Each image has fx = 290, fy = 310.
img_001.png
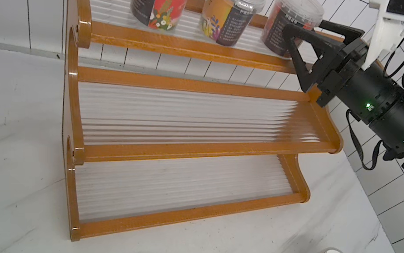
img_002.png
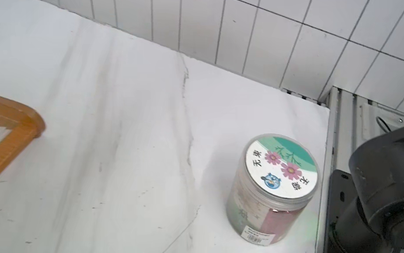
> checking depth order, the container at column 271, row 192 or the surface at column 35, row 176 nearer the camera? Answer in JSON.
{"result": "container at column 271, row 192"}
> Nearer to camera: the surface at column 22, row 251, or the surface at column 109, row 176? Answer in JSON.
{"result": "surface at column 22, row 251"}
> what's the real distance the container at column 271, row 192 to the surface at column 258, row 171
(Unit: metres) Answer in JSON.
{"result_m": 0.023}
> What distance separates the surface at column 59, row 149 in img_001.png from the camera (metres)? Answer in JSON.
{"result_m": 0.516}
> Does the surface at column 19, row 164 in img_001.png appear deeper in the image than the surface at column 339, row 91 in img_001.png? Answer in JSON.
{"result": true}
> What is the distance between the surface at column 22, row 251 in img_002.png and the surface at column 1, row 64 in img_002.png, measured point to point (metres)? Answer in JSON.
{"result_m": 0.275}
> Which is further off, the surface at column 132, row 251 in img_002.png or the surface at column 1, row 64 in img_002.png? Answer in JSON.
{"result": "surface at column 1, row 64 in img_002.png"}
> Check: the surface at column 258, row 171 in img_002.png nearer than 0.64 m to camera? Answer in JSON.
{"result": true}
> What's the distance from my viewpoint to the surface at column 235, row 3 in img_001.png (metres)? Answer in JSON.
{"result_m": 0.330}
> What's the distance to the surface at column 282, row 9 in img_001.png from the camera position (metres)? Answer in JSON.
{"result_m": 0.377}
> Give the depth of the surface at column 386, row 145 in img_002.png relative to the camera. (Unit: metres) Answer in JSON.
{"result_m": 0.249}
